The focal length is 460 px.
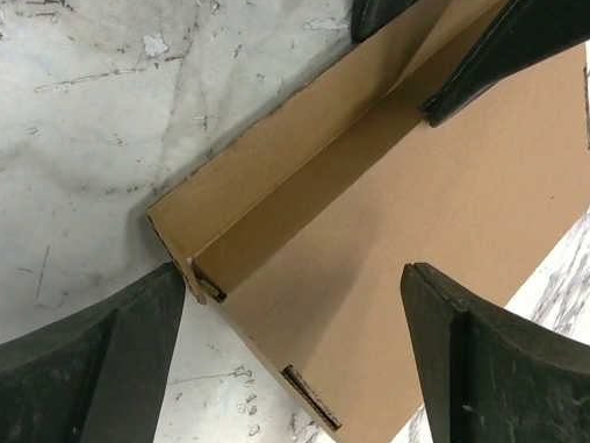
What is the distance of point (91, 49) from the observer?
12.6 centimetres

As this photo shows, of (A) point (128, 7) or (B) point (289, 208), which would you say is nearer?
(A) point (128, 7)

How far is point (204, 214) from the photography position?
15.3cm

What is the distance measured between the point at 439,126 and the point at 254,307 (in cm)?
9.4

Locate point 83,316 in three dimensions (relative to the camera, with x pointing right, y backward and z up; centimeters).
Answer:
(-4.5, -9.9, -2.0)

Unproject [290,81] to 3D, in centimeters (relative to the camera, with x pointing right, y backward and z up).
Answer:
(-0.1, -16.3, 5.0)

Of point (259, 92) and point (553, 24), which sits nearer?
point (553, 24)

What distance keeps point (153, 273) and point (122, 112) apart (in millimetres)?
48

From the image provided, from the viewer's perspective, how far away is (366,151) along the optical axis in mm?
161

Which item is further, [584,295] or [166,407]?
[584,295]

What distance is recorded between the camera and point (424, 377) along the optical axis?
5.01 inches

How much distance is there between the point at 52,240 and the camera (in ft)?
0.451

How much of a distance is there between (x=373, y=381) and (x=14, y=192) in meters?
0.145

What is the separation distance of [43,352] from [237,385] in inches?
5.05

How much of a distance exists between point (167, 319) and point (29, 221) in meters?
0.048

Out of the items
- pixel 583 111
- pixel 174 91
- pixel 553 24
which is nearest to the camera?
pixel 553 24

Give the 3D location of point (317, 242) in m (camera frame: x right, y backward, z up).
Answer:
(0.008, -0.150, -0.007)

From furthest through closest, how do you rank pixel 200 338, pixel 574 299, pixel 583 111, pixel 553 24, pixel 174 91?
1. pixel 574 299
2. pixel 583 111
3. pixel 200 338
4. pixel 174 91
5. pixel 553 24

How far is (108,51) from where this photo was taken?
12.9 cm

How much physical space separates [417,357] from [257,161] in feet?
0.269

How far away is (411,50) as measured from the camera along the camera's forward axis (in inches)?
7.18

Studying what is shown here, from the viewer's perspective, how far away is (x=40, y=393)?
7.1cm

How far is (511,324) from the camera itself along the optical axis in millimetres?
89
